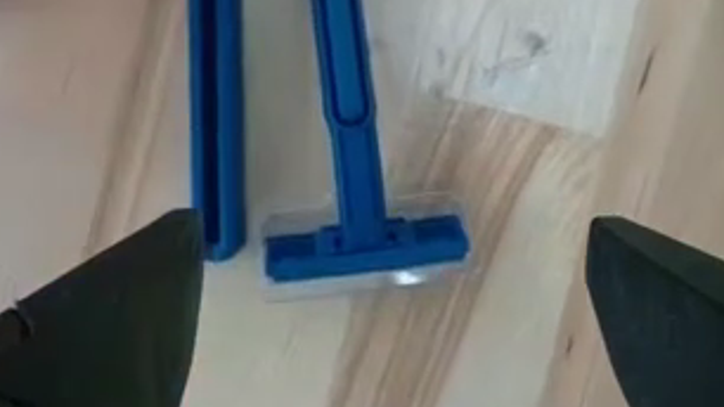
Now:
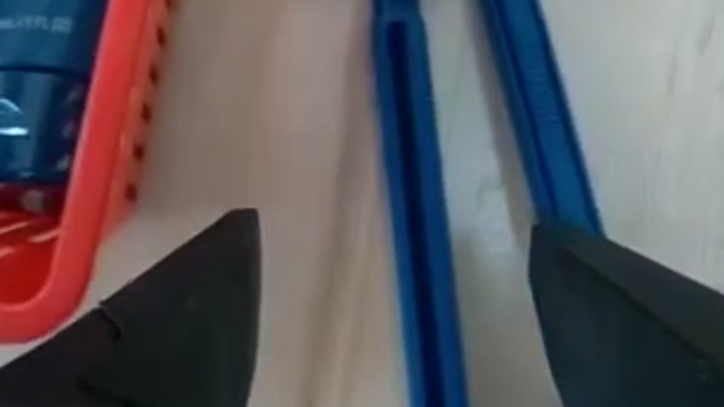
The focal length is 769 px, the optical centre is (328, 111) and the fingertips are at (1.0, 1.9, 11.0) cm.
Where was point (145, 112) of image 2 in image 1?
out of view
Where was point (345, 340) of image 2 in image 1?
[149, 120]
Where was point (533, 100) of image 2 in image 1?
out of view
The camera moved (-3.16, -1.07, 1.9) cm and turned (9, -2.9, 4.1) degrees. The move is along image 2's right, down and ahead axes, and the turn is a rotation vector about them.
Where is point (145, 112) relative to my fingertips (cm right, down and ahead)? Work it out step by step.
Same point in image 1: out of view, so can't triangulate
Estimated depth ≈ 13.7 cm
Right of the camera = (x - centre x) × depth / focal length = (145 - 328) × 13.7 / 769 = -3.3 cm
Down from the camera = (y - centre y) × depth / focal length = (112 - 111) × 13.7 / 769 = 0.0 cm
Offset = (right, down, depth) - fingertips = (-3.3, 0.0, 13.7) - (1.0, 1.9, 11.0) = (-4.3, -1.9, 2.7) cm
Between the fingers? no
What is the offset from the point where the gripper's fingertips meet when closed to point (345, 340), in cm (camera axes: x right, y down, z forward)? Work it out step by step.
Same point in image 1: (149, 120)
Lens distortion: small
With the camera's turn undone = (149, 120) rotated by (-9, 2.9, -4.1) degrees = (193, 253)
Disparity in x = 193 - 345 = -152 px
Pixels from centre = 193 - 328 = -135 px
Depth = (focal length × move right - pixels from centre × move ahead) / disparity = (769 × (-3.16) - (-135) × 1.9) / (-152) = (-2430.04 - (-256.5)) / (-152) = -2173.54 / (-152) = 14.3 cm
Right of the camera = (x - centre x) × depth / focal length = (345 - 328) × 14.3 / 769 = 0.3 cm
Down from the camera = (y - centre y) × depth / focal length = (340 - 111) × 14.3 / 769 = 4.3 cm
Offset = (right, down, depth) - fingertips = (0.3, 4.3, 14.3) - (1.0, 1.9, 11.0) = (-0.7, 2.4, 3.3) cm
Between the fingers? no
